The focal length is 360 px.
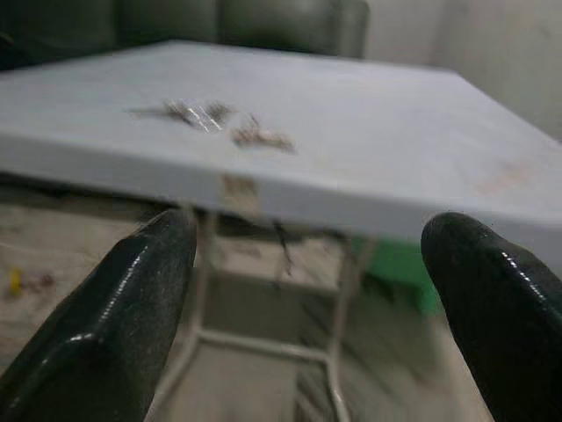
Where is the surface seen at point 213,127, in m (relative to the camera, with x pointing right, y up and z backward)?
(-0.072, 0.087, -0.400)

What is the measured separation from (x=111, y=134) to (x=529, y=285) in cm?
37.2

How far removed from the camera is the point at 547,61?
87.6 centimetres

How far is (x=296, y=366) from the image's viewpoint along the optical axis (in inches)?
37.02

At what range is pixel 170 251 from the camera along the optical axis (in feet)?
0.264

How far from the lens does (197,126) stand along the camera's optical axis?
0.397 meters

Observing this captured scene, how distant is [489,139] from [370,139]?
0.557ft

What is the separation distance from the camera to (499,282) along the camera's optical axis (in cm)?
6.9

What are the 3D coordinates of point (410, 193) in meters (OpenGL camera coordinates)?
(0.108, 0.010, -0.297)

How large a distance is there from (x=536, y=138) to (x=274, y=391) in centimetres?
76.0

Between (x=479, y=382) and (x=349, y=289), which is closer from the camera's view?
(x=479, y=382)

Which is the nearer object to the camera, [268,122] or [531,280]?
[531,280]

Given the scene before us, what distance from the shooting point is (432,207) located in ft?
0.915

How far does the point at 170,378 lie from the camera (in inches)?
32.40

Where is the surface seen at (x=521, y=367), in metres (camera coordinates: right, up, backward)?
(0.043, -0.029, -0.063)

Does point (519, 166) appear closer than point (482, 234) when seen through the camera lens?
No

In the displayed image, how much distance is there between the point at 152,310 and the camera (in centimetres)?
6.9

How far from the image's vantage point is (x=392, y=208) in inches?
11.12

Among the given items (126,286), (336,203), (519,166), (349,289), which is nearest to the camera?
(126,286)

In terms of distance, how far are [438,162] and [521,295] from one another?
0.333 meters

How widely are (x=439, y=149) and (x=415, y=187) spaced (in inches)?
4.84

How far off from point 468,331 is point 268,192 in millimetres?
228

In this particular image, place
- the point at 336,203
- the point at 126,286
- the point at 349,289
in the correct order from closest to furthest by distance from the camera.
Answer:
the point at 126,286 → the point at 336,203 → the point at 349,289
